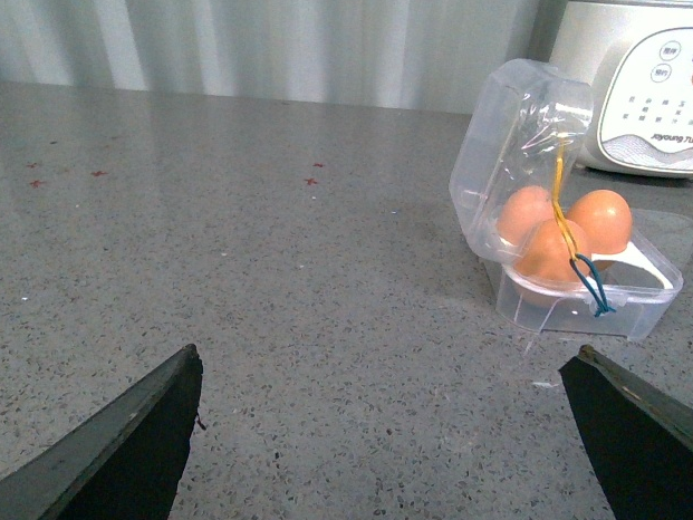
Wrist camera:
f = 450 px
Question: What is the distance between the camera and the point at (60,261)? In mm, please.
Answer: approx. 302 millimeters

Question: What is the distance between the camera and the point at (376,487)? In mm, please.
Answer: approx. 178 millimeters

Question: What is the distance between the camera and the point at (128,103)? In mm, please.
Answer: approx. 678 millimeters

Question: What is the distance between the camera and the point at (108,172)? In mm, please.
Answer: approx. 438 millimeters

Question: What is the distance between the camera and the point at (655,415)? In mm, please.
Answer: approx. 76 millimeters

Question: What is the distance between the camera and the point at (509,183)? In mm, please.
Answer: approx. 247 millimeters

